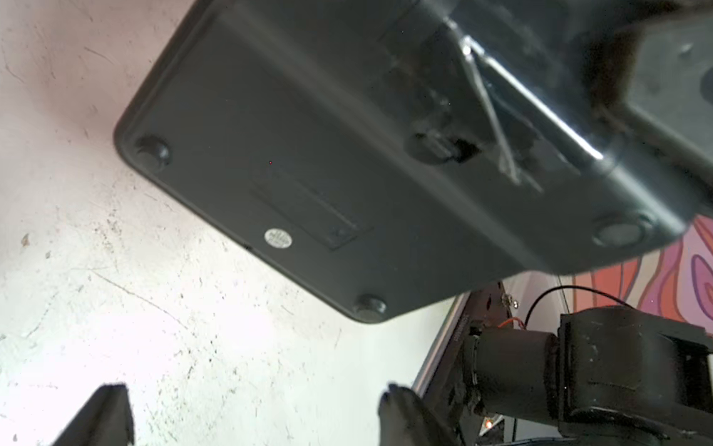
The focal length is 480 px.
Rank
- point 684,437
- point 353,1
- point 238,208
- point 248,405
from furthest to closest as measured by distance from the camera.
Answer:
point 684,437, point 248,405, point 238,208, point 353,1

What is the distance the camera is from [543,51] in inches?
4.01

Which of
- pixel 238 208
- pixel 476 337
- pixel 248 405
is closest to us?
pixel 238 208

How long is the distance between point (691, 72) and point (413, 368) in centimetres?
30.6

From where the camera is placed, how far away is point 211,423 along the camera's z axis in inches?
8.72

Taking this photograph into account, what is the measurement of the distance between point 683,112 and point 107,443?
0.124 meters

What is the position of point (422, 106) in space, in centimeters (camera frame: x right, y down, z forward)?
(1.3, -2.4, 10.7)

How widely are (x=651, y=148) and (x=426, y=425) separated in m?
0.074

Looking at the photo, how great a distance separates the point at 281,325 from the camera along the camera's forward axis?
26.4 centimetres

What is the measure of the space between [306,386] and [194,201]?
0.165 meters

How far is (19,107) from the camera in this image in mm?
146

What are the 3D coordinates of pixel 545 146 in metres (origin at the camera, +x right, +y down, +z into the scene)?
(0.038, -0.016, 0.111)

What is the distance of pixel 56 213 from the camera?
0.159 metres

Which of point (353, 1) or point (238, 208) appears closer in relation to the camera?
point (353, 1)

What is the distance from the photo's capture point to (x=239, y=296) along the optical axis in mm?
237

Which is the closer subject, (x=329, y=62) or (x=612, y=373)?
(x=329, y=62)

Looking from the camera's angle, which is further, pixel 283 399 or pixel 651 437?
pixel 651 437

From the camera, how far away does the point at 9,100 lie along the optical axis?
0.143 metres

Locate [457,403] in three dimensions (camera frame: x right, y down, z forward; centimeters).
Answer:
(6.9, 12.4, 41.4)

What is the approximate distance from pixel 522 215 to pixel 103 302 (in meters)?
0.148

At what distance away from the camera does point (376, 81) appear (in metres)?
0.103

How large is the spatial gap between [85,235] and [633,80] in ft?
0.563

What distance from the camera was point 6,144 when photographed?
143 mm
